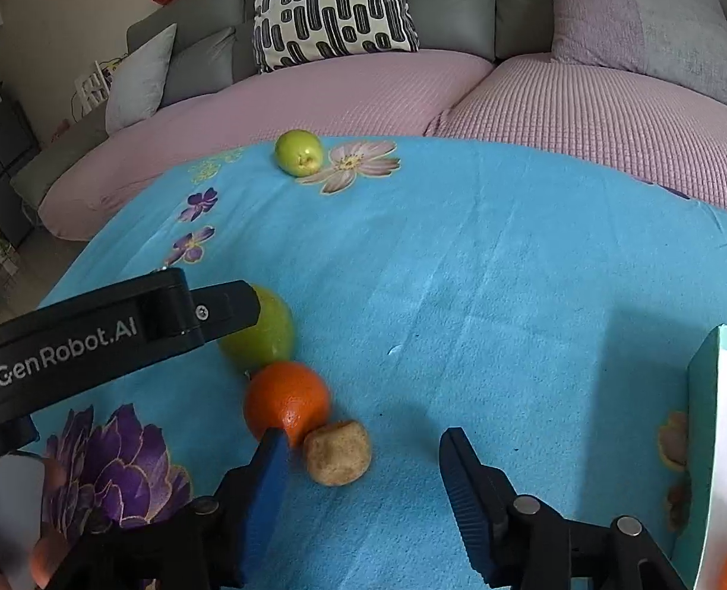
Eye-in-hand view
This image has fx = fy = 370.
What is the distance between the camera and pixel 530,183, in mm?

About 217 millimetres from the camera.

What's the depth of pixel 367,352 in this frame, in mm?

It's about 160 millimetres away.

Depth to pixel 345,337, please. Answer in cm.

Close to 16.8 centimetres.

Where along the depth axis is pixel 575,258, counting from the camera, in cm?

16.8 centimetres or so.

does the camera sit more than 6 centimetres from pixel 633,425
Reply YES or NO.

YES

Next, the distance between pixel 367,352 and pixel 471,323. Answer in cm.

The distance is about 4.8 centimetres.

